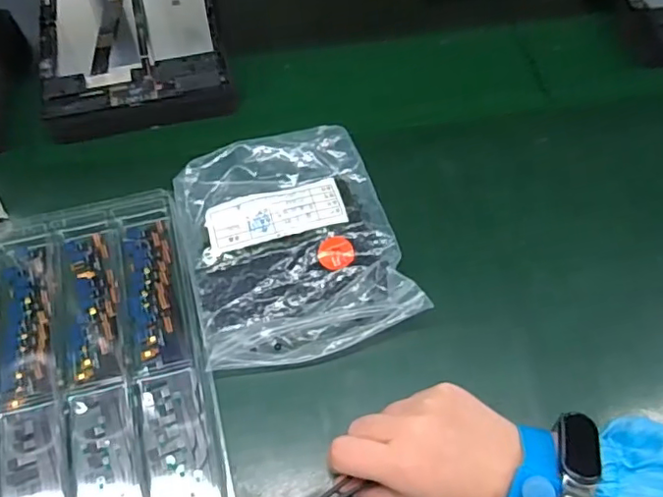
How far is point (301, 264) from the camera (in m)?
0.378
